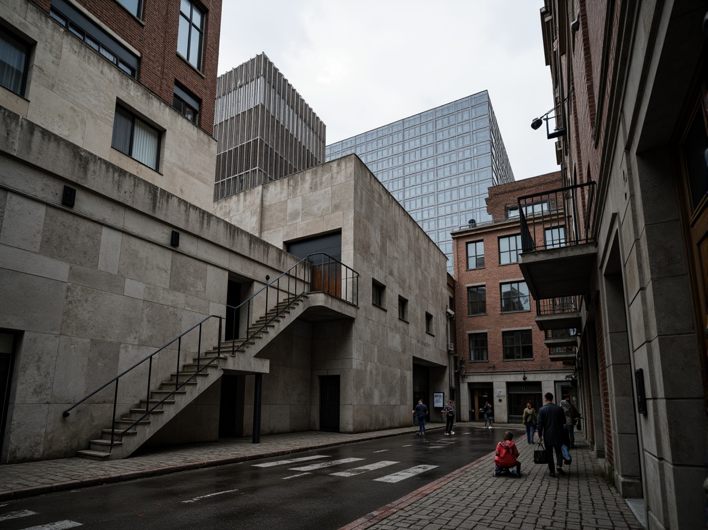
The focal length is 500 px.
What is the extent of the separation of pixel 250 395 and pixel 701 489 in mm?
14838

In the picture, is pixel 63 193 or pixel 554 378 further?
pixel 554 378

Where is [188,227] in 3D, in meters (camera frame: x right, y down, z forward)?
(-4.91, -1.10, 14.85)

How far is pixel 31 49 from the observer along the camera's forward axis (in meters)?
14.2

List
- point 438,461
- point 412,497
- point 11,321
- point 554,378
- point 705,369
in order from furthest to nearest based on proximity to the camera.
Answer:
point 554,378
point 438,461
point 11,321
point 412,497
point 705,369

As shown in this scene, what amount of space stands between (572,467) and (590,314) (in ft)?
12.4

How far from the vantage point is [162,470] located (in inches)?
379

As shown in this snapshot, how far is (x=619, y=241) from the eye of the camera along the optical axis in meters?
6.86

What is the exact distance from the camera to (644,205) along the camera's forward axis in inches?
205

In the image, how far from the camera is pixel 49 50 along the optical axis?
14453mm

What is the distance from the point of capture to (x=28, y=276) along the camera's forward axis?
1034 centimetres

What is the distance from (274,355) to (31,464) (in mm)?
10216

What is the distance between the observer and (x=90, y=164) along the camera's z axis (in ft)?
39.1

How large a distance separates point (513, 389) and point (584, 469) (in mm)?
27288

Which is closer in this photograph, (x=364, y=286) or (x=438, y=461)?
(x=438, y=461)

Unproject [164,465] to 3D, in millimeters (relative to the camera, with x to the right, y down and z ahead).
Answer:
(-3796, 4013, 10055)

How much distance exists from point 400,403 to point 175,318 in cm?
1508

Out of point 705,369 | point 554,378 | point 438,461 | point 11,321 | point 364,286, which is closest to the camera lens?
point 705,369

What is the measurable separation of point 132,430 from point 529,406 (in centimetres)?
1363

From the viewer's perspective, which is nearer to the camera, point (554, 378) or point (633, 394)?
point (633, 394)

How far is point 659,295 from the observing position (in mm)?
4922

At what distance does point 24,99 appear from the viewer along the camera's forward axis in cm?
1369

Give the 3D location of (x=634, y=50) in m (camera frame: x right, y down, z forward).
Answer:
(2.76, -2.11, 4.93)
